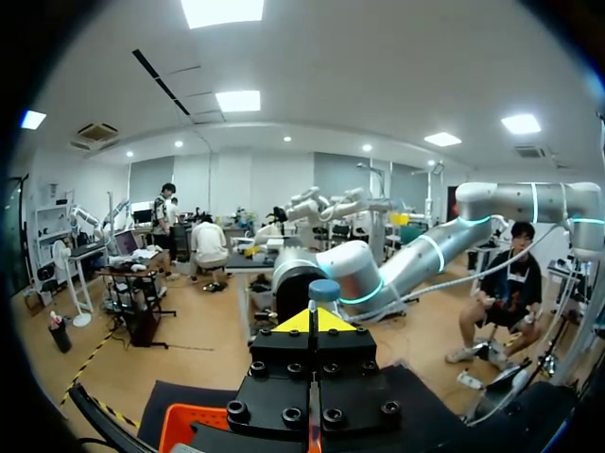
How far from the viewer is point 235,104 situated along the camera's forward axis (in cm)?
214.9

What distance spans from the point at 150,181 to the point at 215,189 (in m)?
1.99

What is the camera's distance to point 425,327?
171.3 cm

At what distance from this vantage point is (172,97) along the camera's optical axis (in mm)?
1608

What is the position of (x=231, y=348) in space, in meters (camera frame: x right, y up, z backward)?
(-0.698, -0.968, -1.432)

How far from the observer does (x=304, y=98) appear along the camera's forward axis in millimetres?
2269

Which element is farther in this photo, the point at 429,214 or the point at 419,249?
the point at 429,214

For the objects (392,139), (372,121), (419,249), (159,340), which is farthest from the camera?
(392,139)

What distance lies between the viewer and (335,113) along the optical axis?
277.6 cm

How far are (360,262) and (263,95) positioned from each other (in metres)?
2.70

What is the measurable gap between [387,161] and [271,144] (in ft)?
11.34

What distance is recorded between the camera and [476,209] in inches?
14.22

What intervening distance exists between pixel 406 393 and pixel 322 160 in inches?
207.30

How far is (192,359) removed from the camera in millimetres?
1191

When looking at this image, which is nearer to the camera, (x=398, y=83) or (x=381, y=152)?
(x=398, y=83)

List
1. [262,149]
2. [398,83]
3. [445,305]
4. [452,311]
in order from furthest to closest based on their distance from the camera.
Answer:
[262,149], [445,305], [452,311], [398,83]

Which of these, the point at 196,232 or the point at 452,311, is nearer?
the point at 452,311

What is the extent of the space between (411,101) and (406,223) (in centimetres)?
275.3

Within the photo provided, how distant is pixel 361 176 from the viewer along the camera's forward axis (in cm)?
540.2

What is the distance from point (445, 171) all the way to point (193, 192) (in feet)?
25.46

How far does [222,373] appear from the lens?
44.53 inches

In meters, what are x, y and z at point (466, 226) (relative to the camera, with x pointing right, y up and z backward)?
(0.376, 0.026, -0.385)

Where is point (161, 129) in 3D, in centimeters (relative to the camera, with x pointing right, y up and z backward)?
(-268.0, 189.8, -241.9)
